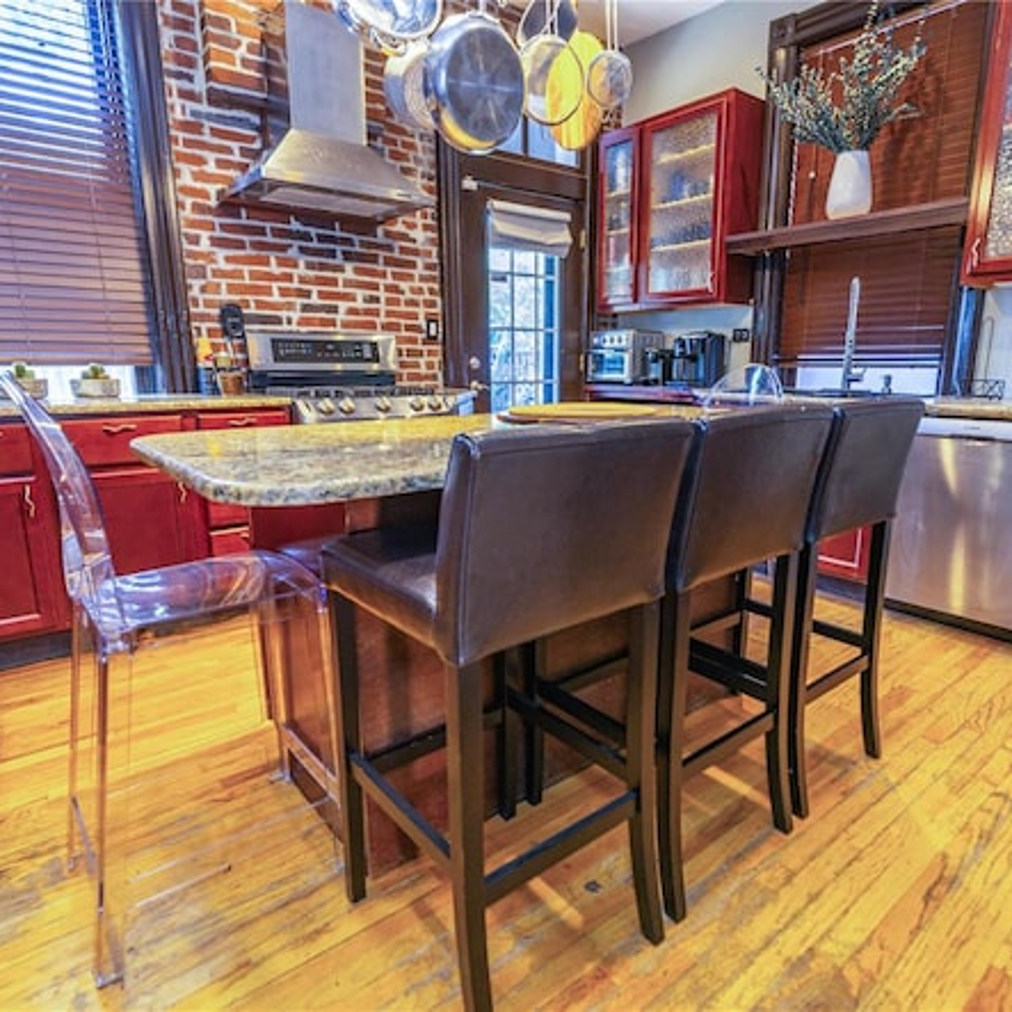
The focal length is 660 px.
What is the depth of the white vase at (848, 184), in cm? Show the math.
Edges: (848, 151), (848, 218)
True size ≈ 31.5 cm
Apparent size = 218 − 151 = 67 px
Depth = focal length × true size / apparent size = 660 × 31.5 / 67 = 310.3 cm
